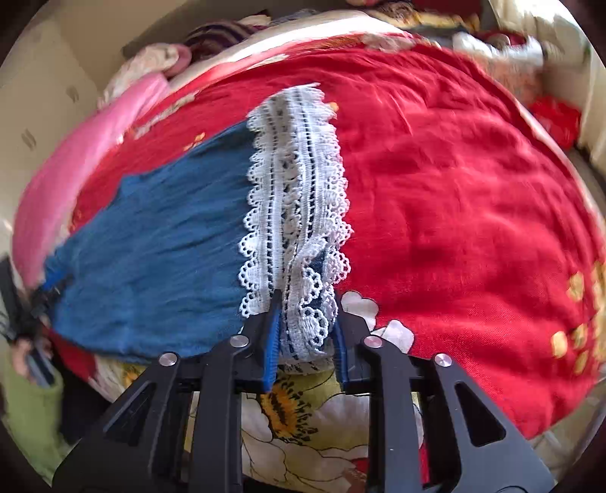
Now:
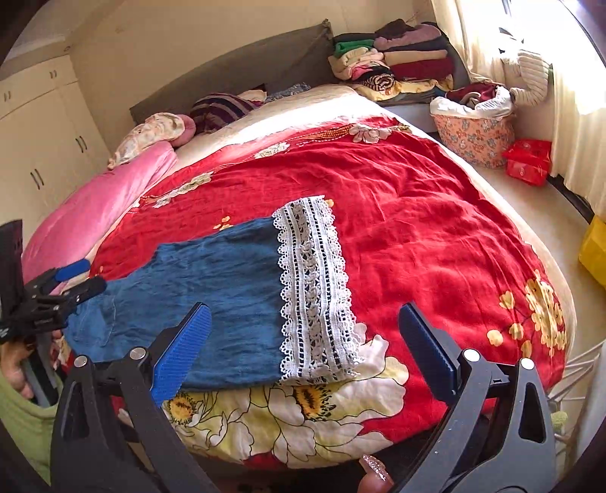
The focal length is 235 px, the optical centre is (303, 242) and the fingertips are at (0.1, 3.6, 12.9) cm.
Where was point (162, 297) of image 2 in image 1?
[114, 240]
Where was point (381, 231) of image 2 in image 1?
[407, 146]
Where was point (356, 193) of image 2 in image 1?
[370, 97]
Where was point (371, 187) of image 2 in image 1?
[391, 92]
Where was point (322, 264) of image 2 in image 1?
[308, 175]
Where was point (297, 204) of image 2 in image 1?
[280, 96]
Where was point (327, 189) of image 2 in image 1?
[329, 92]
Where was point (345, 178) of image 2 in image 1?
[355, 81]
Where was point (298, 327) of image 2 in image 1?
[268, 279]
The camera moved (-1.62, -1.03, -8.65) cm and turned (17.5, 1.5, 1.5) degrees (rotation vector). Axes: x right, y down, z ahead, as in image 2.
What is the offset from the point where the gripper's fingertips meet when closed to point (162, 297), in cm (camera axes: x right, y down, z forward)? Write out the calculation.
In image 1: (114, 240)
Lens distortion: too large to triangulate
Depth by eye ≈ 26.3 cm
Right of the camera ≈ -18.6 cm
Down from the camera ≈ 7.1 cm
From the fingertips = (right, down, depth) - fingertips = (-18.6, 7.1, 26.3) - (0.1, 3.6, 12.9) = (-18.7, 3.5, 13.4) cm
Is that point where the fingertips would close? no
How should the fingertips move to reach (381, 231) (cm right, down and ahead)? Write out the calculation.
In image 1: (407, 146)
Lens distortion: too large to triangulate
Depth by eye ≈ 24.6 cm
Right of the camera ≈ 8.4 cm
Down from the camera ≈ -1.2 cm
From the fingertips = (right, down, depth) - fingertips = (8.4, -1.2, 24.6) - (0.1, 3.6, 12.9) = (8.3, -4.8, 11.7) cm
Is that point where the fingertips would close? no
